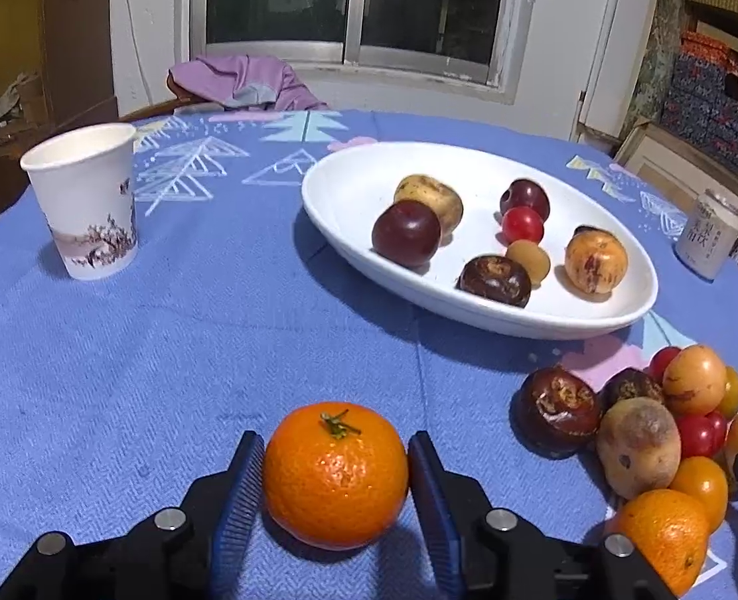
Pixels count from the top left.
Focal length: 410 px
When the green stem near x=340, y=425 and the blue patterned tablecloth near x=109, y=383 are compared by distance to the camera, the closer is the green stem.
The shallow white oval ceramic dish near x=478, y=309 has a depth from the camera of 6.9 in.
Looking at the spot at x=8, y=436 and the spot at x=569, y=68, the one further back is the spot at x=569, y=68.
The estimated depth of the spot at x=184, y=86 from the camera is 35.4 in.
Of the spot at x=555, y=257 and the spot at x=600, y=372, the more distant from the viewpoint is the spot at x=555, y=257.
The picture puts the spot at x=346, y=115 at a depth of 20.3 in.
